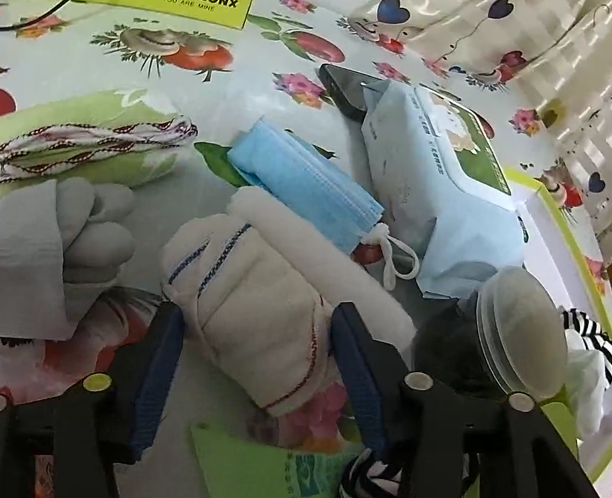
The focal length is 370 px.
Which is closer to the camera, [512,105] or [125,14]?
[125,14]

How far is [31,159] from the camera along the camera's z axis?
113mm

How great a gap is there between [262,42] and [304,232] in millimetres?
264

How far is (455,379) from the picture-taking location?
16.0cm

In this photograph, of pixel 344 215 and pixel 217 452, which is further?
pixel 344 215

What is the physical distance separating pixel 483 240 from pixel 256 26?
318mm

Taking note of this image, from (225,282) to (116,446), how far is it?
0.217 feet

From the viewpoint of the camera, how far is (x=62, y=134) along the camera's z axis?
0.399 ft

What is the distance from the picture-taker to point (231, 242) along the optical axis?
0.401ft

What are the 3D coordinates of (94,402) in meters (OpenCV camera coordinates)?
(-0.044, 0.035, 0.064)

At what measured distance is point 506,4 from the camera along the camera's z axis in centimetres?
38.0

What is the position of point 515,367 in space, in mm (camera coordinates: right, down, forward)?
(90, 51, 131)

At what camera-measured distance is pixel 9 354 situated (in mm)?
102

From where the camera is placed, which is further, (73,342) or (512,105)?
(512,105)

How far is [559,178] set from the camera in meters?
0.41

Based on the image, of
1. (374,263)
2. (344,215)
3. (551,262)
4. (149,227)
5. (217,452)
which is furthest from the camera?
(551,262)

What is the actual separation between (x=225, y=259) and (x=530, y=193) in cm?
36.8

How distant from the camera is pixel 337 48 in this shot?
1.269 feet

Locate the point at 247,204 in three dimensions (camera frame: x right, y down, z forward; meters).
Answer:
(-0.024, -0.018, 0.147)

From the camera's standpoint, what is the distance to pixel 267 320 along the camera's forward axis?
0.382ft

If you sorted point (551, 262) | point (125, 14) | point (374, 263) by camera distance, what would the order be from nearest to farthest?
point (374, 263), point (125, 14), point (551, 262)

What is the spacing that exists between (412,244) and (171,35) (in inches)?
10.33

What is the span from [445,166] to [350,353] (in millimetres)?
129
